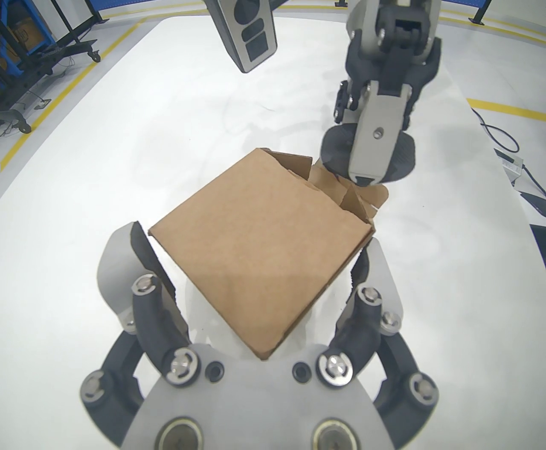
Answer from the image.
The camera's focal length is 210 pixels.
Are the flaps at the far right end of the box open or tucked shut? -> The flaps at that end are open and sticking out.
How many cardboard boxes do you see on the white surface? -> There is one cardboard box on the white surface.
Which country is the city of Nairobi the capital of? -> Nairobi is the capital of Kenya.
With the spot at (369,373) as zero, what's the depth of the spot at (125,81)? Answer in a sentence. -> From the camera, the spot at (125,81) is more distant than the spot at (369,373) by 182 mm.
Distance, the carton at (260,243) to the spot at (349,166)? Answer in a sentence. -> The distance from the carton at (260,243) to the spot at (349,166) is 75 mm.
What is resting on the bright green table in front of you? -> The surface in front of you is white, not green, and a cardboard box is resting on it.
